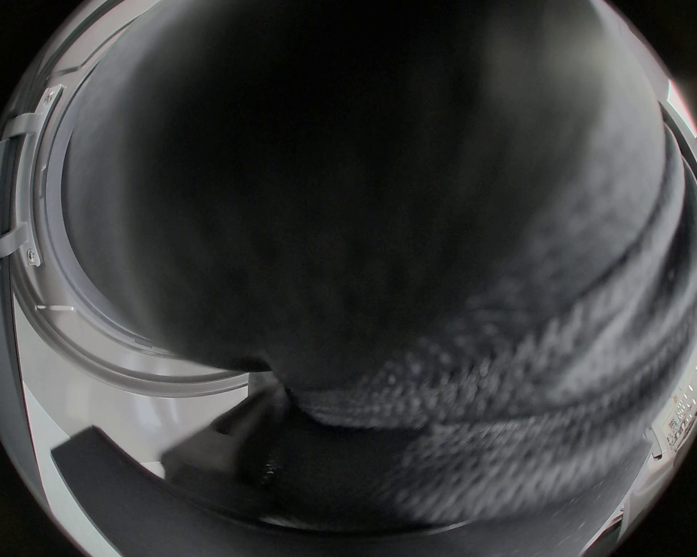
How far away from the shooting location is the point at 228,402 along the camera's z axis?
0.696 ft

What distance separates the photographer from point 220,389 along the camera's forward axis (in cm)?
19.3
